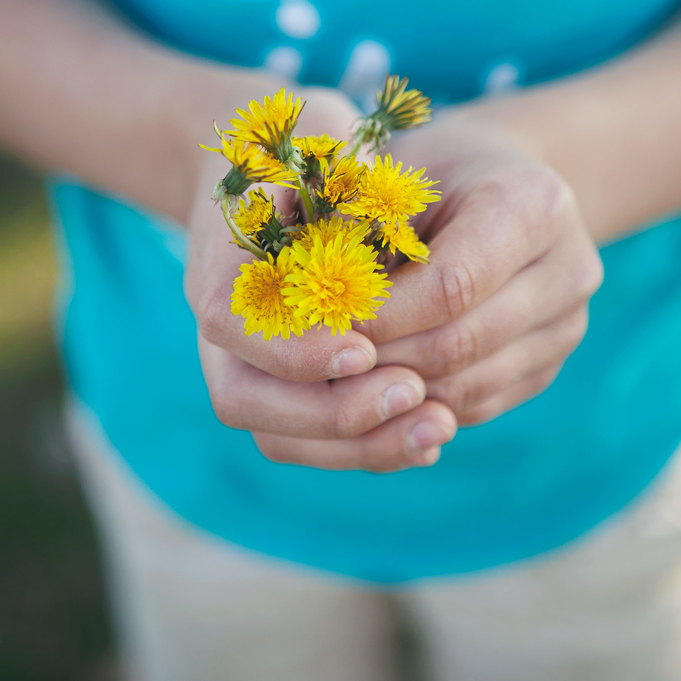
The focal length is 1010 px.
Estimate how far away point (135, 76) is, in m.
0.450
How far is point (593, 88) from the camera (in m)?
0.435
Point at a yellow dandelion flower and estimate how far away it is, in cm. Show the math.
Pixel: (336, 283)
Edge pixels: (283, 292), (386, 276)
Apparent span = √((386 − 283)² + (292 − 276)²) = 104 px
Physical span ≈ 3.4 cm
Depth = focal length × physical span ÷ apparent span = 1010 × 3.4 ÷ 104 = 33.0 cm
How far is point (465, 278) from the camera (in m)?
0.348
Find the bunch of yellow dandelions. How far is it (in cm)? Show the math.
Pixel: (326, 219)
Edge pixels: (281, 335), (389, 75)
Apparent span = √((389 − 281)² + (335 − 75)²) = 282 px
Physical span ≈ 9.2 cm
Depth = focal length × physical span ÷ apparent span = 1010 × 9.2 ÷ 282 = 33.0 cm
